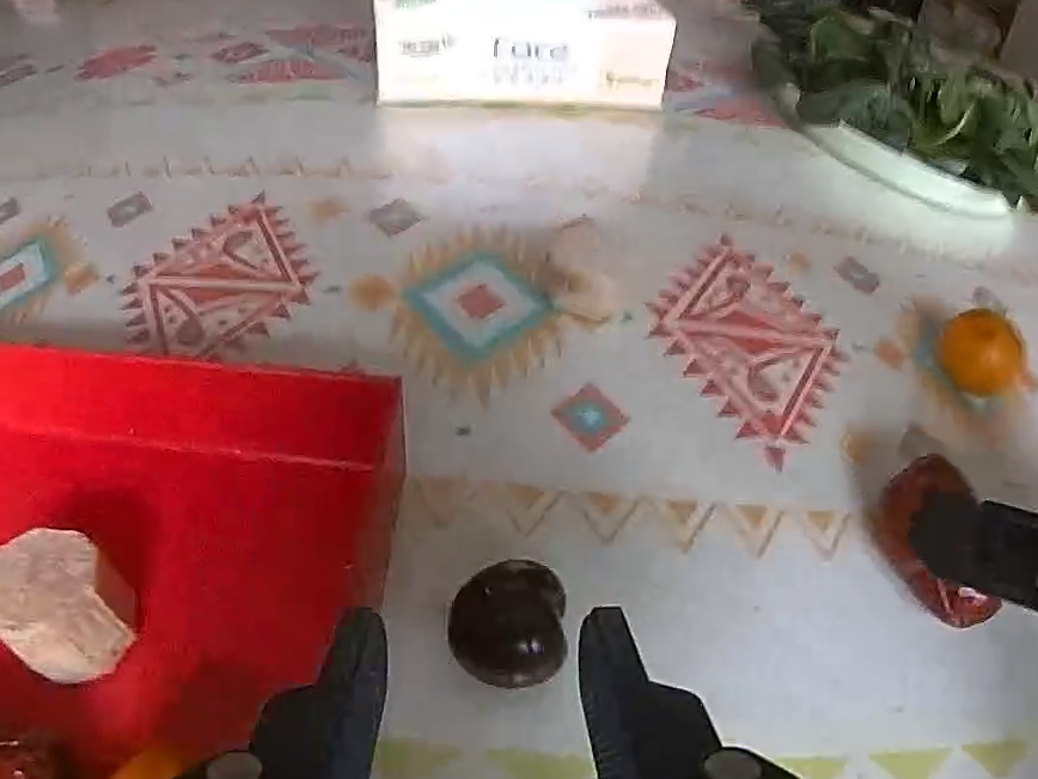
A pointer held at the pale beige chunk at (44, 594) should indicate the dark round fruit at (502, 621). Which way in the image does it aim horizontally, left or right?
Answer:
Right.
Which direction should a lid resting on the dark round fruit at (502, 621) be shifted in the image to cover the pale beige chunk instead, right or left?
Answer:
Left.
